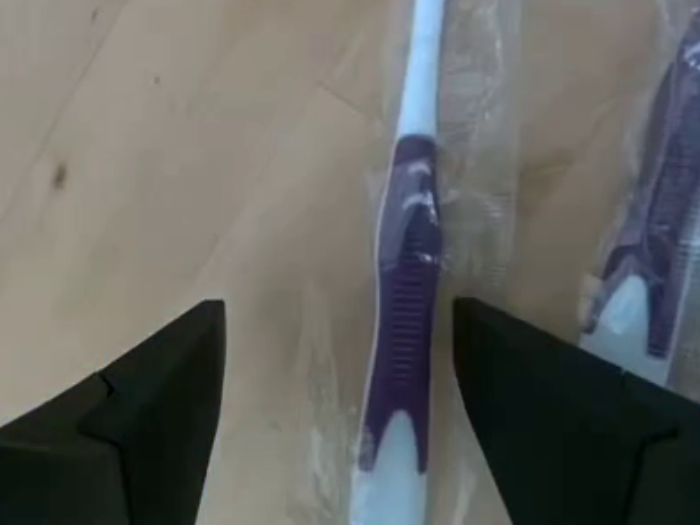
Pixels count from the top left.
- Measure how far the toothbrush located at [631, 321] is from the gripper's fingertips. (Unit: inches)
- It measures 1.9 inches.
